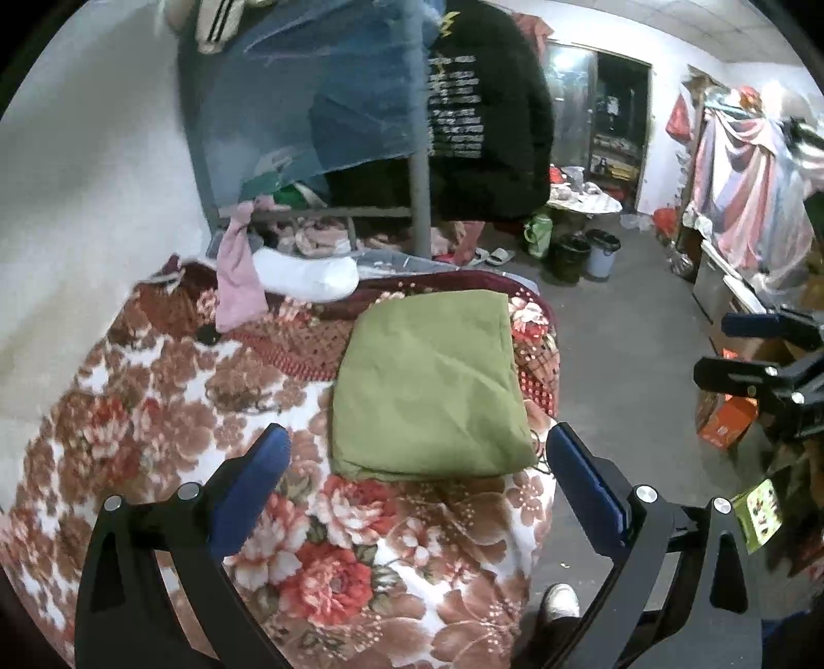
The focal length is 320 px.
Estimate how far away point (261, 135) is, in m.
0.760
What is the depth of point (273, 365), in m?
0.689
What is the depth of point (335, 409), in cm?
52.4
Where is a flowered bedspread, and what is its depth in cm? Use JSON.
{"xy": [364, 575], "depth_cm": 35.9}
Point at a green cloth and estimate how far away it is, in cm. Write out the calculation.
Pixel: (427, 400)
Endpoints: (334, 390), (517, 381)
Apparent size = √((517 − 334)² + (390 − 381)²) = 183 px
Real size ≈ 32.7 cm
Distance = focal length × real size / apparent size = 320 × 32.7 / 183 = 57.2 cm
